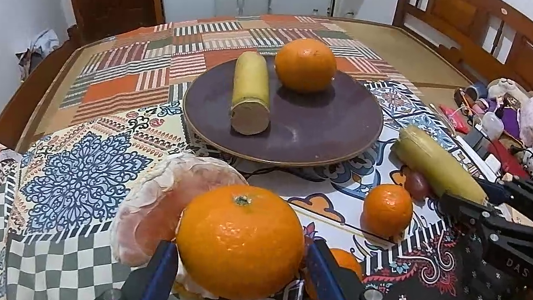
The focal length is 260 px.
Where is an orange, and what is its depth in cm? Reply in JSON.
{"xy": [239, 241], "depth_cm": 10.5}
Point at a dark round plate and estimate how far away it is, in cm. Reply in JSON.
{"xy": [327, 127], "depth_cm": 23.3}
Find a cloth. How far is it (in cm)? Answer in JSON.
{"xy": [41, 241], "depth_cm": 16.1}
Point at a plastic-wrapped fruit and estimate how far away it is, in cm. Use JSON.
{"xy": [148, 216], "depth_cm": 12.8}
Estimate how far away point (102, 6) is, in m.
1.835
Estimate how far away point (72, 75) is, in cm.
76.7
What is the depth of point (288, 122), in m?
0.238
